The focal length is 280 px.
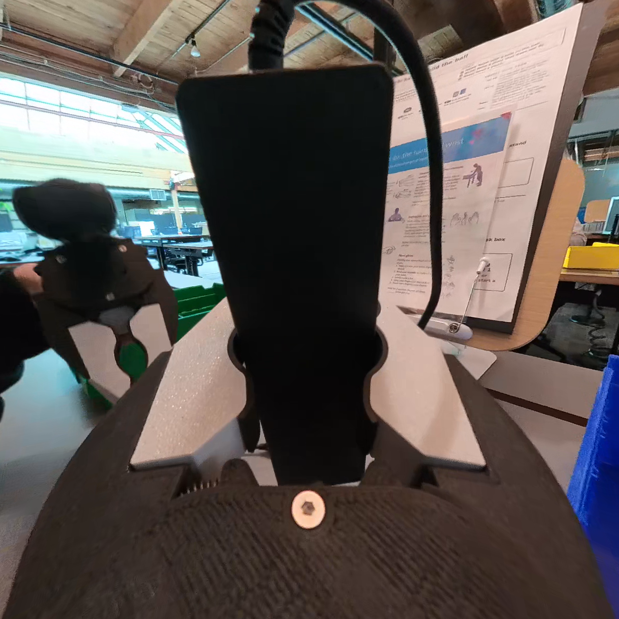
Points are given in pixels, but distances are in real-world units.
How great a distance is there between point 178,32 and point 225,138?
216.19 inches

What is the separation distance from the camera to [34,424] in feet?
1.113

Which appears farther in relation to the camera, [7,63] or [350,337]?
[7,63]

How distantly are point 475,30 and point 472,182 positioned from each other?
154.40 inches

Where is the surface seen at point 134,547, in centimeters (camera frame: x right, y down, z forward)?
(-2.8, 3.8, 4.4)

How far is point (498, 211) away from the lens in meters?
0.342

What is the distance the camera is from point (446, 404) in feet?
0.239

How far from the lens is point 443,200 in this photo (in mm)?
392

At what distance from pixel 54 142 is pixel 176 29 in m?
2.873

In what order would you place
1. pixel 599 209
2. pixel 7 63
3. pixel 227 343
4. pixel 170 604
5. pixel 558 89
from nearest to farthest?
pixel 170 604 → pixel 227 343 → pixel 558 89 → pixel 599 209 → pixel 7 63

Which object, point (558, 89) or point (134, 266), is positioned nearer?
point (134, 266)

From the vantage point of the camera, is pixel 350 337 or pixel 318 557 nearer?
pixel 318 557

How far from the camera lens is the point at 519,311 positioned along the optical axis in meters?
0.304

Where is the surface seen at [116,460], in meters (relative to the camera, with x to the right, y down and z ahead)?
(-0.042, 0.033, 0.060)

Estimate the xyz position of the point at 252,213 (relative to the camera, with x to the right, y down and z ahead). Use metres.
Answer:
(-0.015, -0.025, 0.074)

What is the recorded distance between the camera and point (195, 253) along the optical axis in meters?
3.613

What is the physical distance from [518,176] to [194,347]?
0.415 m

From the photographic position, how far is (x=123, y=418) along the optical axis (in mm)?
69

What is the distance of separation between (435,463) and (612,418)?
316mm

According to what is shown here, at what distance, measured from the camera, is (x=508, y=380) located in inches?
16.01

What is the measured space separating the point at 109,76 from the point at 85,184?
6111 millimetres

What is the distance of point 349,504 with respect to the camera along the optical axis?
0.050 metres

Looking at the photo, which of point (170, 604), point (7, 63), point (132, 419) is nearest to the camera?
point (170, 604)
